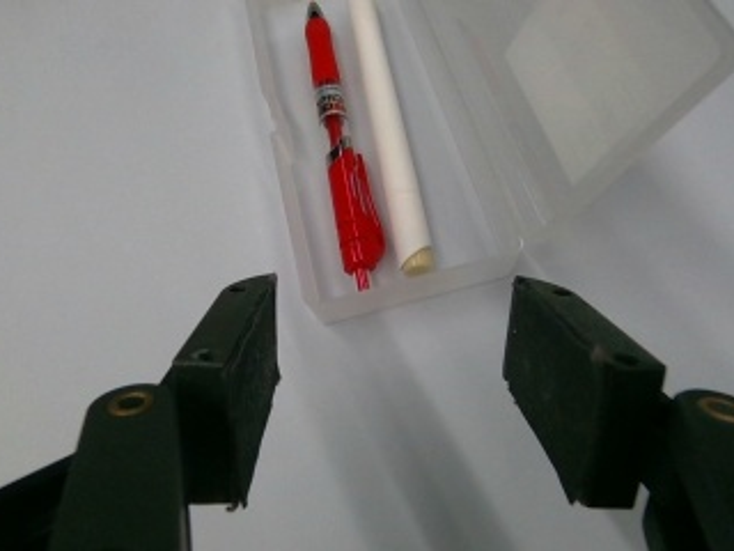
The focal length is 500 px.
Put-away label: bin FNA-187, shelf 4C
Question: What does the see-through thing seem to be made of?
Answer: Plastic.

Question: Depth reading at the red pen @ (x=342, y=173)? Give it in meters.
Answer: 0.187m.

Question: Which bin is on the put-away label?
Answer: FNA-187.

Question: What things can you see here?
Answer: A red pen and a white stick in an open case on a white surface, with two dark gripper fingers in front.

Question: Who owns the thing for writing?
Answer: Can't tell from the photo.

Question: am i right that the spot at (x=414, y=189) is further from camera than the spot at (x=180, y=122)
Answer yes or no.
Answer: No.

